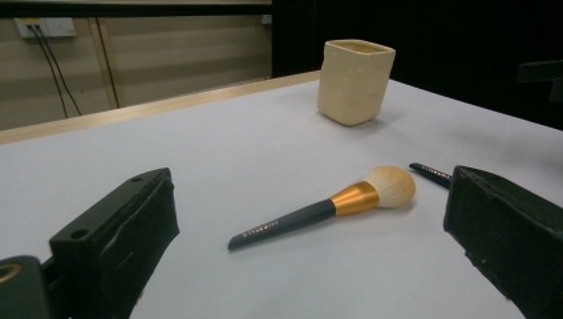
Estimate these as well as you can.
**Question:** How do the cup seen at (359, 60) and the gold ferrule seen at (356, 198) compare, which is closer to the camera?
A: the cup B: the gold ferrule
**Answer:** B

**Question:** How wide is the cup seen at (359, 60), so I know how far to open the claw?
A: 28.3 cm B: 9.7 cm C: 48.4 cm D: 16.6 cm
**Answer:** B

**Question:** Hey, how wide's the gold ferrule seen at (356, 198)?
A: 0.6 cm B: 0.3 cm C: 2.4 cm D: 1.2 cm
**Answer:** C

